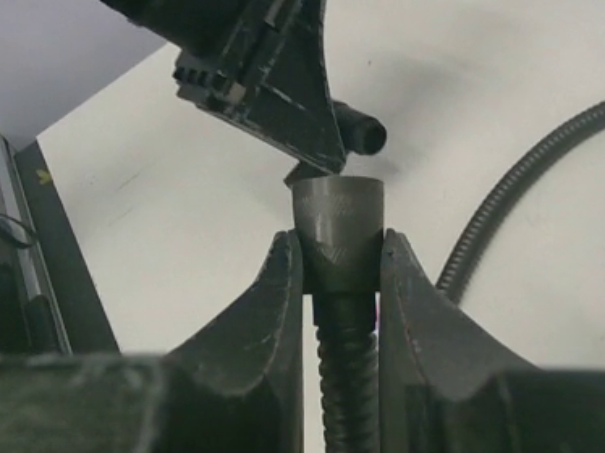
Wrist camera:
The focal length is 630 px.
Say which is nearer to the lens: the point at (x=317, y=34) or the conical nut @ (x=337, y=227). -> conical nut @ (x=337, y=227)
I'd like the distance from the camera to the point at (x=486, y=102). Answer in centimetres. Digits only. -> 40.8
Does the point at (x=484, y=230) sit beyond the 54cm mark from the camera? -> No.
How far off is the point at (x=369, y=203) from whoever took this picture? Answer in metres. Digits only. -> 0.140
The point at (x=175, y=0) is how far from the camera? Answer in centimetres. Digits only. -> 29.2
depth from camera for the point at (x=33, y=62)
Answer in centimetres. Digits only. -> 74.0
